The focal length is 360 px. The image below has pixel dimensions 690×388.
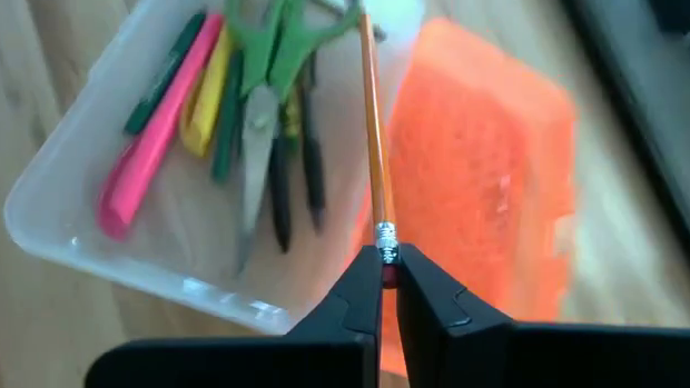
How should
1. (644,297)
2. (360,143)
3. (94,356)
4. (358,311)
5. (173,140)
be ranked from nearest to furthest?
(358,311), (94,356), (173,140), (360,143), (644,297)

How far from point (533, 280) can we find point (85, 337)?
0.25 m

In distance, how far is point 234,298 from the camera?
176 millimetres

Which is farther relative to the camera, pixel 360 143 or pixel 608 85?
pixel 608 85

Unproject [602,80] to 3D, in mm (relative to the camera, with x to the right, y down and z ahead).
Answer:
(242, -106, 331)

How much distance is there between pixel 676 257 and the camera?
303mm

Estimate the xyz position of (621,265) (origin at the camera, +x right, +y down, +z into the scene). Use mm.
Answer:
(221, 57, 280)

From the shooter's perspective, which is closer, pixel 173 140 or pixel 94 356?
pixel 94 356

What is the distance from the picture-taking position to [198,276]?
17.5 centimetres

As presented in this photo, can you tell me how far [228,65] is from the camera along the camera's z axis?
199 millimetres

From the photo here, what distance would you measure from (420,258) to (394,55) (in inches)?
7.34

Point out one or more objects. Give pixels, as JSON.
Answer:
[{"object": "orange pencil", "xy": [370, 123]}]

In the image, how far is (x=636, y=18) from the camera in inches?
14.09

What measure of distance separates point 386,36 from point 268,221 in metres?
0.15

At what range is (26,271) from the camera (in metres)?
0.16

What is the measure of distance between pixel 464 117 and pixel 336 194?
0.12m

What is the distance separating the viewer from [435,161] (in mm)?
243

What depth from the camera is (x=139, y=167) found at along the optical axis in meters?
0.17
